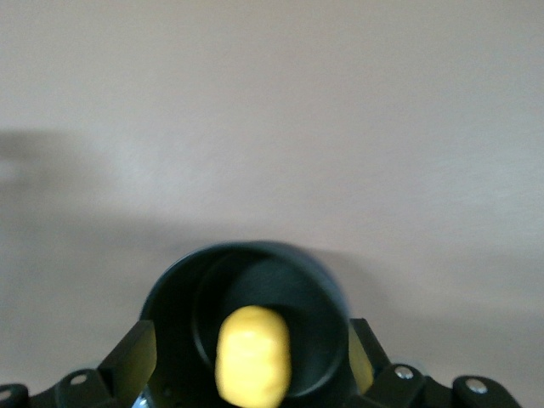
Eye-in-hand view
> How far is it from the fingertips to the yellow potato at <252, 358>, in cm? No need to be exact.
12cm
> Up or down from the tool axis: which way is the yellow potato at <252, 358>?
down
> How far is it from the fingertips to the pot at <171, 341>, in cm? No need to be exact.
16cm
